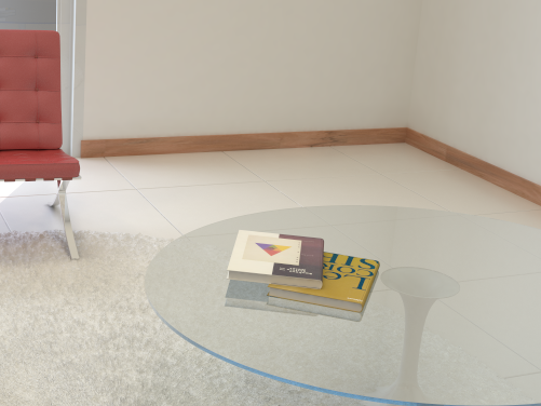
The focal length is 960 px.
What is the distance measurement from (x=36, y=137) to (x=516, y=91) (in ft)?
8.28

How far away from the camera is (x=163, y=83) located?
16.9 feet

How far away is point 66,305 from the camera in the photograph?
3.31m

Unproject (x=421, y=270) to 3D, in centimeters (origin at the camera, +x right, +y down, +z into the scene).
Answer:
(44, 19, 283)

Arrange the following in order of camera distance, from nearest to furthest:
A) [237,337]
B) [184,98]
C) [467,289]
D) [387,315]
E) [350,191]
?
[237,337], [387,315], [467,289], [350,191], [184,98]

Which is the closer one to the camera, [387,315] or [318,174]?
[387,315]

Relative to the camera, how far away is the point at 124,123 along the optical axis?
5.14 m

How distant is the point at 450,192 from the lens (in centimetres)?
503

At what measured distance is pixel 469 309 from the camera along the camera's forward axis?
2.60 metres

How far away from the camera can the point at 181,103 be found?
5.25 meters

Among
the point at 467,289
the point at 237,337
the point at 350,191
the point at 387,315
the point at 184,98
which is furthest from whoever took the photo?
the point at 184,98

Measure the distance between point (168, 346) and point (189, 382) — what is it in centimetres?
25

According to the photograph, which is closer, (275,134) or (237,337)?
(237,337)

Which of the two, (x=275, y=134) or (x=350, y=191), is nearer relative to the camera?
(x=350, y=191)

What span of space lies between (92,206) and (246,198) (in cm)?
77

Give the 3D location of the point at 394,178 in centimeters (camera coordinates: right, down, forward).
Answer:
(66, -13, 519)

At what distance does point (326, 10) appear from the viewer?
17.9 feet

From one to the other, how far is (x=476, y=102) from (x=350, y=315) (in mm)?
3111

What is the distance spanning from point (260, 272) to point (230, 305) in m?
0.14

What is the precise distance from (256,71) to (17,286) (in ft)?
7.81

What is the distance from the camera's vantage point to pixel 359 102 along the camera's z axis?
5.75 metres

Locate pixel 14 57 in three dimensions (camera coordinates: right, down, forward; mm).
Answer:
(-1072, -608, 3924)

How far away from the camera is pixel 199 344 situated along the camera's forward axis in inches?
89.0
